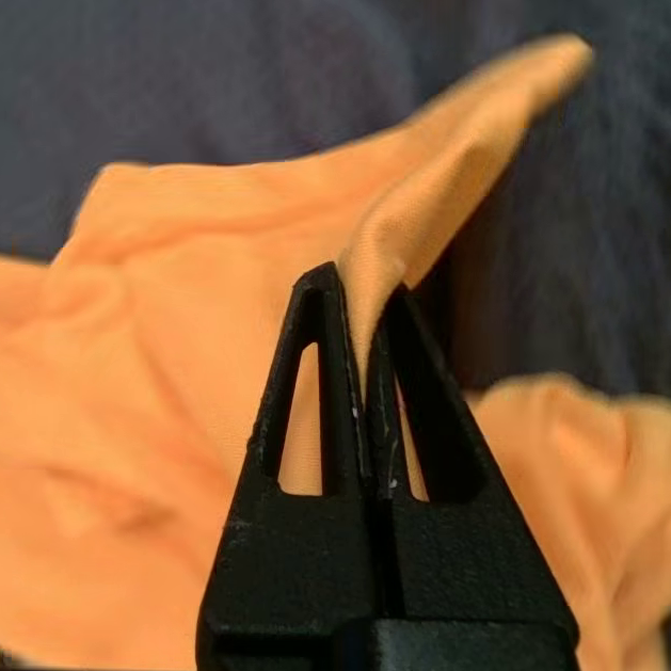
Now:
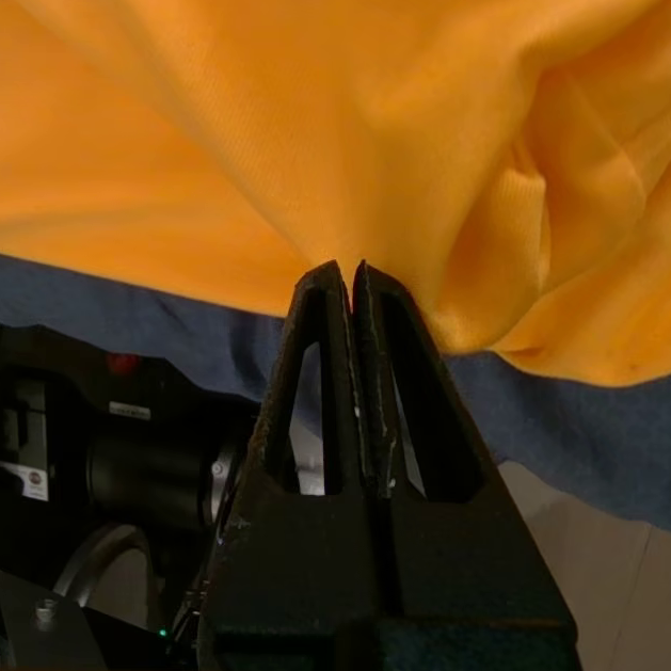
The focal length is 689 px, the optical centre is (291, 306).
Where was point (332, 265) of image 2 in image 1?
on the gripper
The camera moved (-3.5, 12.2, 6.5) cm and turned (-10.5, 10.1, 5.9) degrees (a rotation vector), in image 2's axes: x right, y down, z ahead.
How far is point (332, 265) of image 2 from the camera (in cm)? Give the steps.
Match in image 1: it moves with the camera, so can't triangulate
Depth by eye ≈ 13.0 cm
